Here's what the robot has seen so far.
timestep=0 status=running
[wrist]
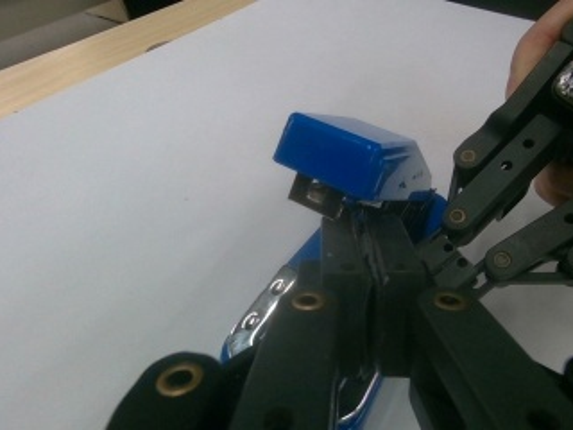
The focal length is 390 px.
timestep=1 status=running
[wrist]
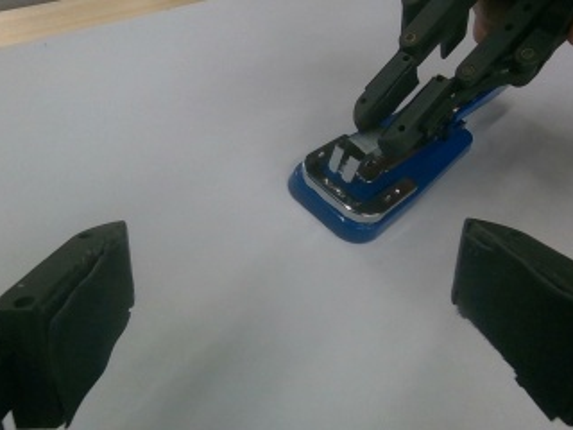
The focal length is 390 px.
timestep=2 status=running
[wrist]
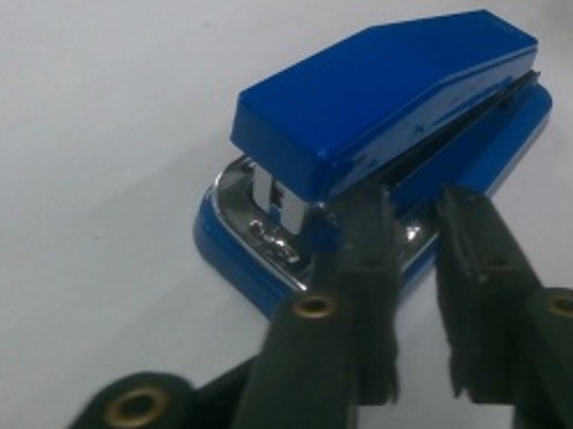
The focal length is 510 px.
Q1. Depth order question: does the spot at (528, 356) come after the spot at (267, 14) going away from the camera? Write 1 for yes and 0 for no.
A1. 0

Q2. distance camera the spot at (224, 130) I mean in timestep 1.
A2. Around 24.5 cm.

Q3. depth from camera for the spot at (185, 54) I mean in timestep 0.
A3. Around 32.5 cm.

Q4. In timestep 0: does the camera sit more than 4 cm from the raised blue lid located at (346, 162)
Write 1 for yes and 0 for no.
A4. 1

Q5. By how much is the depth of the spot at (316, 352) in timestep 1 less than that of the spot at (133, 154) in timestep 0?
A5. 7.2 cm.

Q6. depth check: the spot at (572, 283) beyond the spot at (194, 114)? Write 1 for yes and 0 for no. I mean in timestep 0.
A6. 0

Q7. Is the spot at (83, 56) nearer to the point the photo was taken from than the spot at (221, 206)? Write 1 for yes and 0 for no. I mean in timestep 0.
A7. 0

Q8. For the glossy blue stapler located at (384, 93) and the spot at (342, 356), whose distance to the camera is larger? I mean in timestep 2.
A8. The glossy blue stapler located at (384, 93).

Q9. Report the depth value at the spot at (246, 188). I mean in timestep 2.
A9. Around 12.9 cm.

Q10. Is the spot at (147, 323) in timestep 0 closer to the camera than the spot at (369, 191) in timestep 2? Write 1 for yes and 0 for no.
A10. 0

